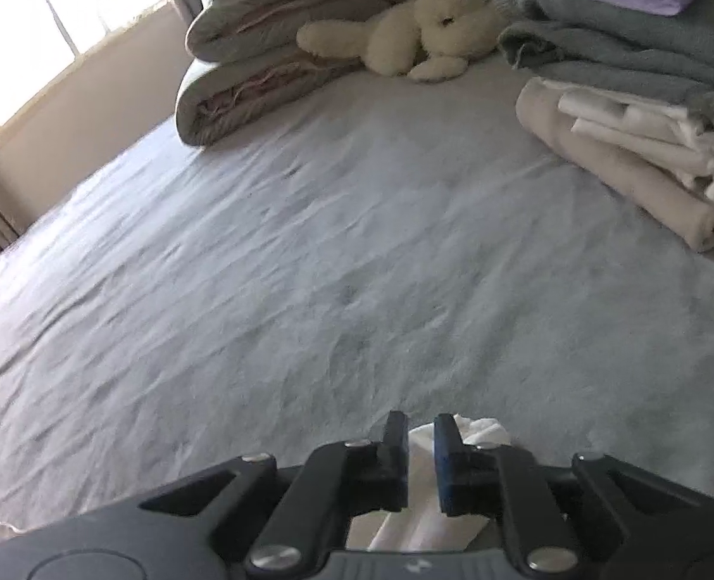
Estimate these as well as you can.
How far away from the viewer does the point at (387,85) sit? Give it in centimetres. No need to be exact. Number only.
59
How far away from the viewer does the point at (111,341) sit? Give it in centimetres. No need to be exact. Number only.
43
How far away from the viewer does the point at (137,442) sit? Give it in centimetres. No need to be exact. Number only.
30
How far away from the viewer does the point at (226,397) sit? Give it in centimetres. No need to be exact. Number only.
29
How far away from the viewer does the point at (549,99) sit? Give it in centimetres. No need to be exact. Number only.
30
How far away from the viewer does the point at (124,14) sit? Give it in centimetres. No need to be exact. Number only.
211
